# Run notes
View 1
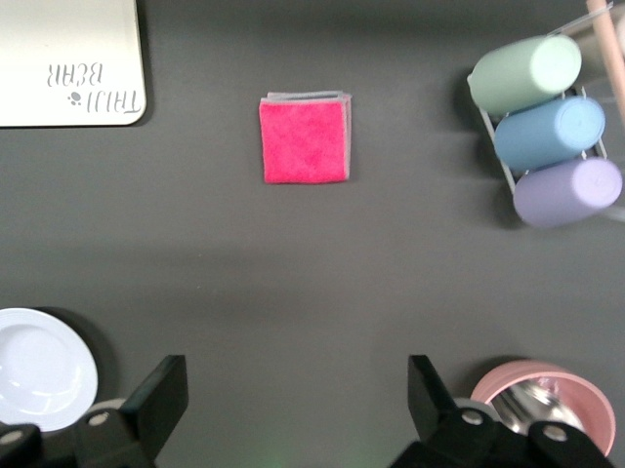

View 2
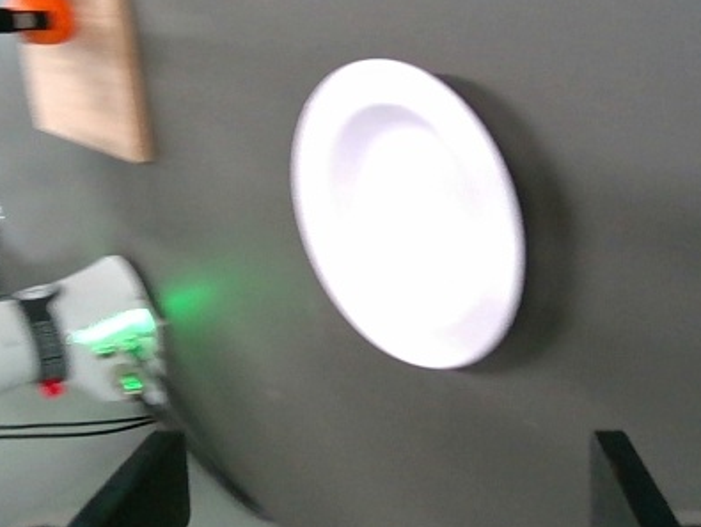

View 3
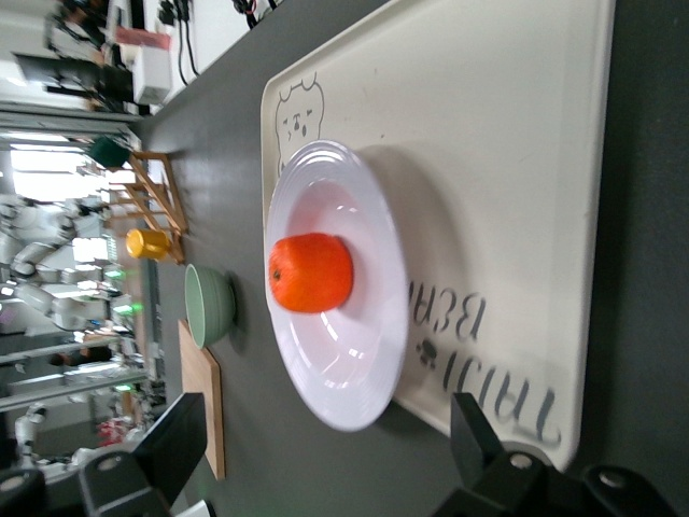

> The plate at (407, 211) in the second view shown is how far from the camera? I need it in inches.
Its depth is about 19.5 in.
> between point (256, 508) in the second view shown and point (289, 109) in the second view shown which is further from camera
point (256, 508) in the second view shown
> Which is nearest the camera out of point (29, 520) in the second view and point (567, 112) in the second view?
point (567, 112) in the second view
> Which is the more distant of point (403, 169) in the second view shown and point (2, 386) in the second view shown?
It would be point (2, 386) in the second view shown.
